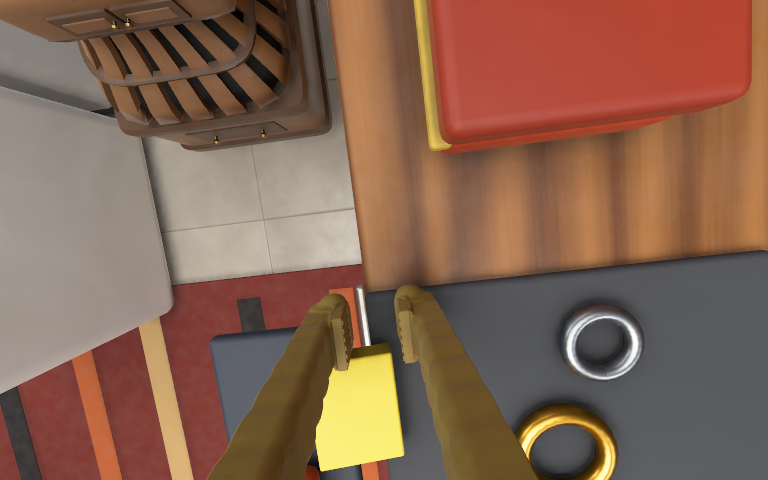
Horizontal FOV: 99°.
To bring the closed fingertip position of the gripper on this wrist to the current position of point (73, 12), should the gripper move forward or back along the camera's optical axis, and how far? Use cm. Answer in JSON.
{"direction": "forward", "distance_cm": 28.7}

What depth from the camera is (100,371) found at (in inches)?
51.23

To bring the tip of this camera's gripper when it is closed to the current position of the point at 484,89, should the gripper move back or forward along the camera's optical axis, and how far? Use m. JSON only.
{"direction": "back", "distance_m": 0.074}

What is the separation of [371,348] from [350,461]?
7.8 cm

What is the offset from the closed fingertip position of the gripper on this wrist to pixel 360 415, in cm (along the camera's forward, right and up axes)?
(0.0, -0.9, -6.5)

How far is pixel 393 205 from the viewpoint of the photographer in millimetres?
237

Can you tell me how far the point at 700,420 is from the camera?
0.238m

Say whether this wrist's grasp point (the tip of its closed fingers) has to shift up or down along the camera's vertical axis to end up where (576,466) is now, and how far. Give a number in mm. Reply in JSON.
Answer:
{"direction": "down", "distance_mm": 114}

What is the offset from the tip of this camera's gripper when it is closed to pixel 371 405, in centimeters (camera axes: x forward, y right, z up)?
(0.0, -0.2, -5.8)

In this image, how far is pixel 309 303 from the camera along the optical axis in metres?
1.224

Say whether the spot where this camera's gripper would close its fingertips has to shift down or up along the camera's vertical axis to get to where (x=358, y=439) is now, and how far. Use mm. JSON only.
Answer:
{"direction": "down", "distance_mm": 83}

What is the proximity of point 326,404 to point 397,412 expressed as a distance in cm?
4.9

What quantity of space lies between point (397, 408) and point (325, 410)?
4.9cm

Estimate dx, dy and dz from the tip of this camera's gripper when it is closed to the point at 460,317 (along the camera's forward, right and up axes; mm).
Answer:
(10, 62, 0)

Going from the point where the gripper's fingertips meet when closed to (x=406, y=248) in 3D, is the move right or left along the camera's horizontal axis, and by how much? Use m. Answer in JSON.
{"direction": "right", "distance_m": 0.023}

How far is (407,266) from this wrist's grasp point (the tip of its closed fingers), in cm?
4.6

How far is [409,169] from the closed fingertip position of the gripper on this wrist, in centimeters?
10.8

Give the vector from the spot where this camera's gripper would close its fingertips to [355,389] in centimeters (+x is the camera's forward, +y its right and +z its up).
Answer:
(-0.3, -1.2, -4.6)

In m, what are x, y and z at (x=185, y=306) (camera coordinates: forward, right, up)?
(1.250, -0.750, -0.251)

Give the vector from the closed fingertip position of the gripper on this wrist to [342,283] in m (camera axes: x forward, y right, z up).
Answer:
(0.981, -0.145, -0.104)
